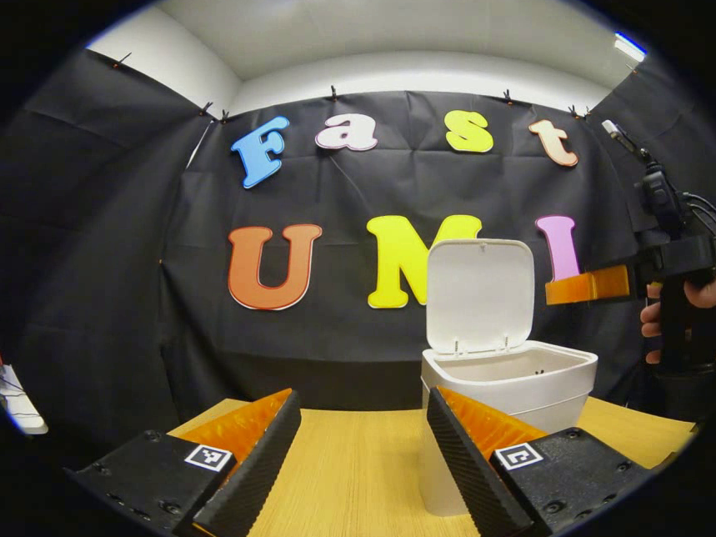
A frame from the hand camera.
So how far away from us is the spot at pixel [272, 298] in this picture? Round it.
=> 0.74 m
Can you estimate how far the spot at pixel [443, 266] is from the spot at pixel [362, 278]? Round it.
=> 0.37 m
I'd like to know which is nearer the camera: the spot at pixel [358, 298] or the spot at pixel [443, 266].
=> the spot at pixel [443, 266]
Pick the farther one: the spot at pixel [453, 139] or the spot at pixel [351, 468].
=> the spot at pixel [453, 139]
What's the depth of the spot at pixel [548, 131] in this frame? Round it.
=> 0.73 m
